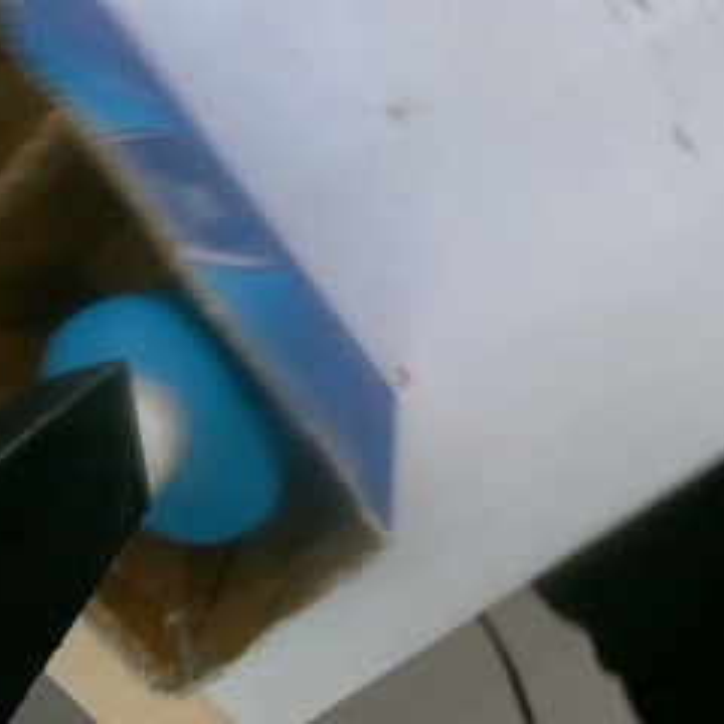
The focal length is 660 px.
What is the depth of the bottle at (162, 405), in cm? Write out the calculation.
Real size ≈ 8.2 cm
Edges: (95, 303), (246, 532)
Size in the image = √((246 - 95)² + (532 - 303)²) = 274 px
Distance = focal length × real size / size in the image = 660 × 8.2 / 274 = 19.8 cm
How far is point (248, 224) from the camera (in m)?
0.29
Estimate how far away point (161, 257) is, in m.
0.33
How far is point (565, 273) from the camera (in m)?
0.34
